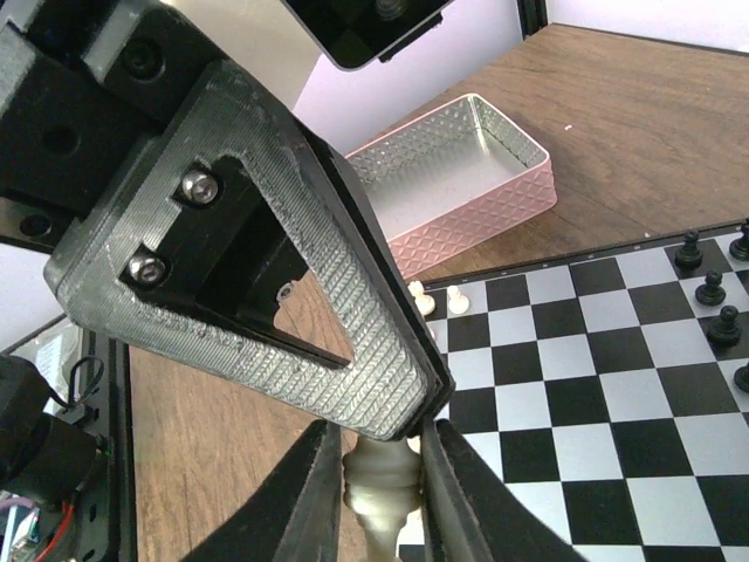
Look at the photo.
So is the tray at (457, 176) closer to the fingertips, or the board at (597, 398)?

board

